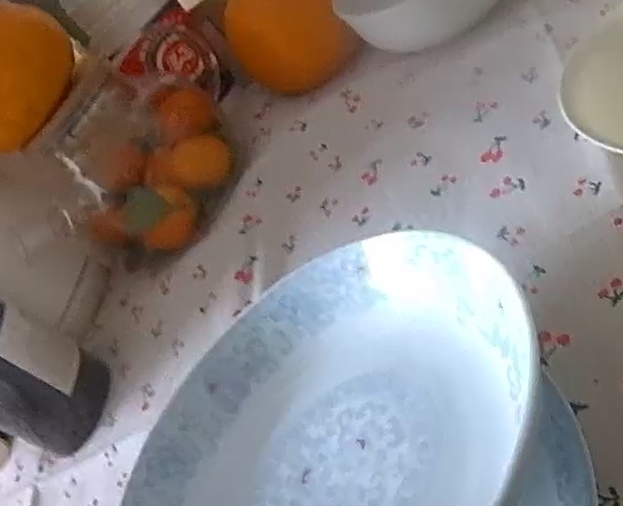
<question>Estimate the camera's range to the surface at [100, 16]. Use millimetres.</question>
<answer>About 462 mm.</answer>
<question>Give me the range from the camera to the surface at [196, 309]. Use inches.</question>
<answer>Roughly 15.7 in.</answer>
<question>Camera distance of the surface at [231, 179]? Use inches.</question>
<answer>I'd estimate 18.0 in.</answer>
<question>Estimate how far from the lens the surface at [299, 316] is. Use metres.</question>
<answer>That's 0.212 m.</answer>
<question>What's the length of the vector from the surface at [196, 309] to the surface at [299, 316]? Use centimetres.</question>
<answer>Roughly 19.6 cm.</answer>
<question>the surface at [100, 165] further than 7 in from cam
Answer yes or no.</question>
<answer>Yes.</answer>
